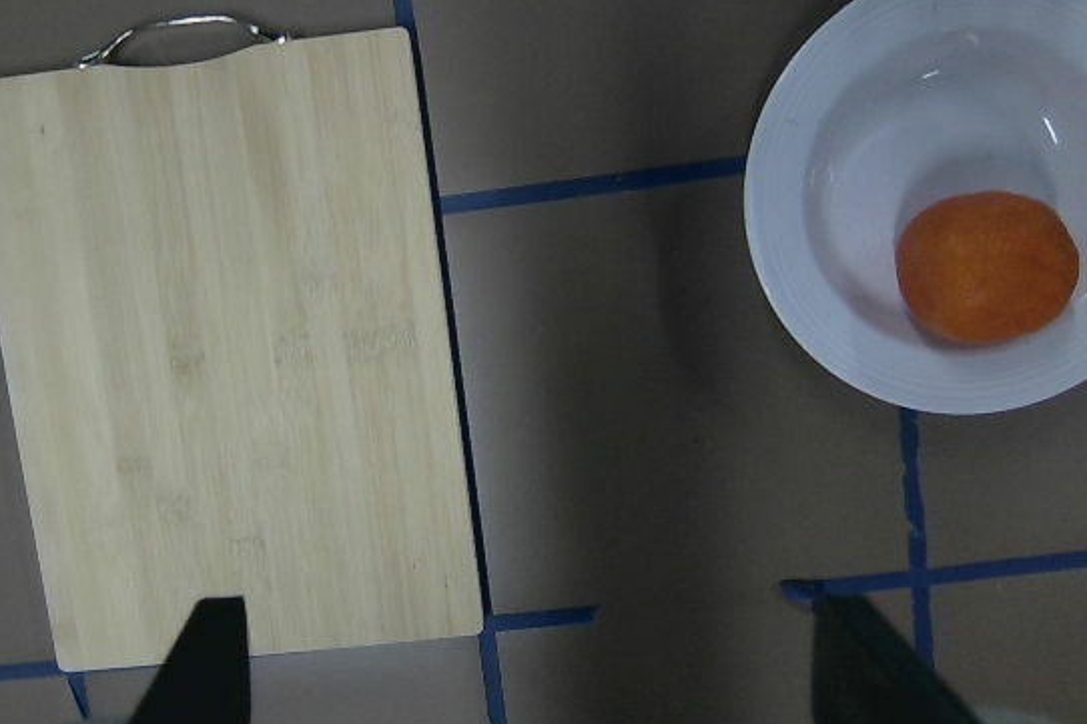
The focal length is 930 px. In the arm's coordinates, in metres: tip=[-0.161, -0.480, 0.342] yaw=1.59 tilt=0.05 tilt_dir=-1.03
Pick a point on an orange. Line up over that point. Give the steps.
Orange: pixel (987, 261)
Where the gripper would land: (502, 307)
Gap right in the image ≈ 0.225 m
Gap up in the image ≈ 0.030 m
Image right, in the arm's axes = (cos(yaw), sin(yaw)) = (cos(1.59), sin(1.59)) = (-0.019, 1.000)
Image up, in the arm's axes = (-sin(yaw), cos(yaw)) = (-1.000, -0.019)
Move = gap right · image right + gap up · image up = 0.225 · (-0.019, 1.000) + 0.030 · (-1.000, -0.019) = (-0.034, 0.224) m
Goal = tip + move = (-0.161, -0.480) + (-0.034, 0.224) = (-0.195, -0.256) m
Distance to move = √((-0.034)² + 0.224²) = 0.227 m
Lined up before moving (within 0.02 m)? 0.227 ≥ 0.02, so no
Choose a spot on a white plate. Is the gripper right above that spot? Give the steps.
White plate: pixel (941, 87)
Where the gripper would land: (502, 307)
Gap right in the image ≈ 0.224 m
Gap up in the image ≈ 0.113 m
Image right, in the arm's axes = (cos(yaw), sin(yaw)) = (cos(1.59), sin(1.59)) = (-0.019, 1.000)
Image up, in the arm's axes = (-sin(yaw), cos(yaw)) = (-1.000, -0.019)
Move = gap right · image right + gap up · image up = 0.224 · (-0.019, 1.000) + 0.113 · (-1.000, -0.019) = (-0.117, 0.222) m
Goal = tip + move = (-0.161, -0.480) + (-0.117, 0.222) = (-0.278, -0.258) m
Distance to move = √((-0.117)² + 0.222²) = 0.251 m
Lined up (within 0.02 m)? 0.251 ≥ 0.02, so no
